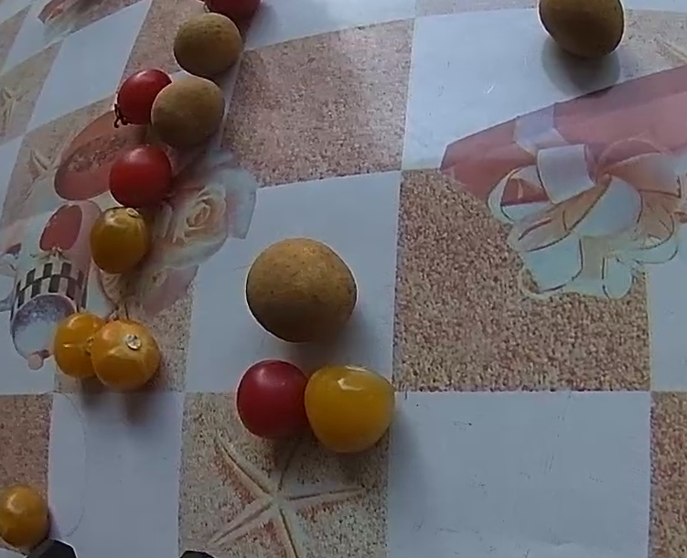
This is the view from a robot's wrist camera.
(1) What is the distance between the camera and the surface at 260,82?
[A] 60 mm
[B] 109 mm
[C] 196 mm
Solution: C
(2) Is the distance from the camera to the surface at 558,220 greater than the distance to the surface at 640,531?
[A] Yes
[B] No
Solution: A
(3) Need to know how much deeper the surface at 610,176 is than the surface at 682,538.
[A] 35 mm
[B] 75 mm
Solution: A
(4) Taking 70 mm as the threshold, is the surface at 256,433 beyond it from the camera?
[A] Yes
[B] No
Solution: A
